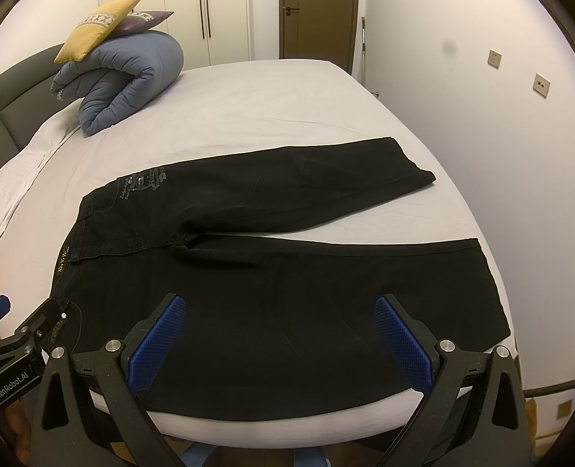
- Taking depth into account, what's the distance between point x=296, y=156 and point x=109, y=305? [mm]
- 473 mm.
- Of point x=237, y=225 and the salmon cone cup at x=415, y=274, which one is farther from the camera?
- Not visible.
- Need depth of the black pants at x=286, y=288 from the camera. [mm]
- 324 mm.
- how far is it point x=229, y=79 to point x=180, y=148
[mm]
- 567 mm.
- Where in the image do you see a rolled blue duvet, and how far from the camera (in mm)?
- x=125, y=82, 673 mm
